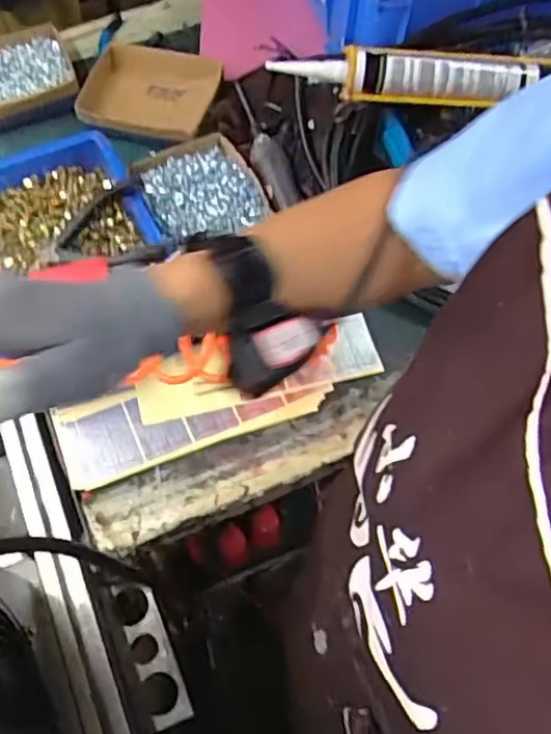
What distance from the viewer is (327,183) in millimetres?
789

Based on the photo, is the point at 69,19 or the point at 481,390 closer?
the point at 481,390

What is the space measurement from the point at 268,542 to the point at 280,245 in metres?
0.709

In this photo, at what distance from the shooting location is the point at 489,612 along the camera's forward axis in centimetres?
24.5

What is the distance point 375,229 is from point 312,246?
42mm

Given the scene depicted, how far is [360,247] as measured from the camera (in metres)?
0.422

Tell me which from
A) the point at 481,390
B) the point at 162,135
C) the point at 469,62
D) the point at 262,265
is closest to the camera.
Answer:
the point at 481,390

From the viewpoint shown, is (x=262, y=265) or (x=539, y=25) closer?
(x=262, y=265)

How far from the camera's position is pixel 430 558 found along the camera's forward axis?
10.63 inches

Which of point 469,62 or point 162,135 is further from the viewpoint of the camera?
point 162,135

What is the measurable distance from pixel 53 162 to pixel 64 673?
22.41 inches

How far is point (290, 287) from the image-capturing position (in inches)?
16.15

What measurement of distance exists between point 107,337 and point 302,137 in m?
0.613

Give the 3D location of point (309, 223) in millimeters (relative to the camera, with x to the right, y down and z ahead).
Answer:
(20, -88, 413)

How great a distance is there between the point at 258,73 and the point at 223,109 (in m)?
0.116

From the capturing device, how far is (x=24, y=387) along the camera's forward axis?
11.72 inches

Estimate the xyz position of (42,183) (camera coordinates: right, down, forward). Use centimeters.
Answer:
(-28.6, -22.5, 79.3)

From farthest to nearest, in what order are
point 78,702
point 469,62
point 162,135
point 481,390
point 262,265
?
point 162,135, point 469,62, point 78,702, point 262,265, point 481,390

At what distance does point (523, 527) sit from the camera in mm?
237

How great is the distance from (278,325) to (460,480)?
0.511ft

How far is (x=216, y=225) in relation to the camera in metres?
0.795

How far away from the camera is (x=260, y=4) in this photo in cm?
110.0

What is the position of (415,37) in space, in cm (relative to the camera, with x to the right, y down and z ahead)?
(16.6, -39.5, 81.8)
